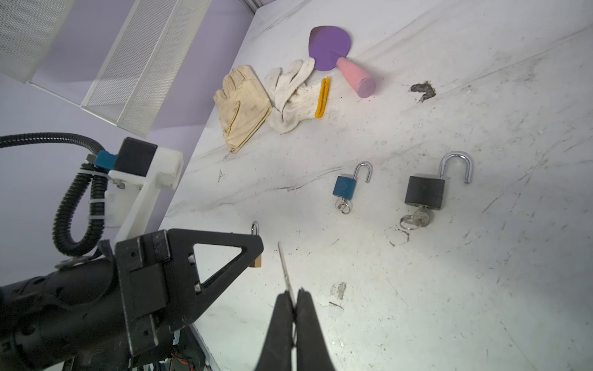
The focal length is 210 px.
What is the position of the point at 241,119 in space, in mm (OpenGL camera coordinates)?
(-125, 139, -479)

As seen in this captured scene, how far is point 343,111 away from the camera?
324 mm

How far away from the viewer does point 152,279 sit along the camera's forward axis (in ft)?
0.45

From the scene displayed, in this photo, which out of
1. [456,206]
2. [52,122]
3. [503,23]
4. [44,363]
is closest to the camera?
[44,363]

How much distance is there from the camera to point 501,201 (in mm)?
193

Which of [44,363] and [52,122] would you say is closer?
[44,363]

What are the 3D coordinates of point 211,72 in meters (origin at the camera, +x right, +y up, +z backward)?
(-0.245, 0.304, -0.604)

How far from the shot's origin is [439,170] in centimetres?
22.4

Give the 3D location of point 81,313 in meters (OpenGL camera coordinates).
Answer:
(-0.138, -0.077, -0.135)

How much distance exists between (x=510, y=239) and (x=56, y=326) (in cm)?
33.4

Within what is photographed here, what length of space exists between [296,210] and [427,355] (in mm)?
201

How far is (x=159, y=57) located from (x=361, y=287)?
0.49 metres

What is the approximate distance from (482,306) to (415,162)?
135 millimetres

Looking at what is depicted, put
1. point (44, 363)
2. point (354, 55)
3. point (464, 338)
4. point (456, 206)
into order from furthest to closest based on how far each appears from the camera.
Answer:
point (354, 55)
point (456, 206)
point (464, 338)
point (44, 363)

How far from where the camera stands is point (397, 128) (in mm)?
267

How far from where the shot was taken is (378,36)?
0.33m

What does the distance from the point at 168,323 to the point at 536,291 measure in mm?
274

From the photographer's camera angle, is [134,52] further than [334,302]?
Yes

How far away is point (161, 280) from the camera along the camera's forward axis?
5.47 inches

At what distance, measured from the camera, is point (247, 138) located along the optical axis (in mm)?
445

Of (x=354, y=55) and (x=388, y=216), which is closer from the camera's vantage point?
(x=388, y=216)

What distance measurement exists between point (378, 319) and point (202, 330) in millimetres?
293

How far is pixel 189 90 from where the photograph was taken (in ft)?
1.89
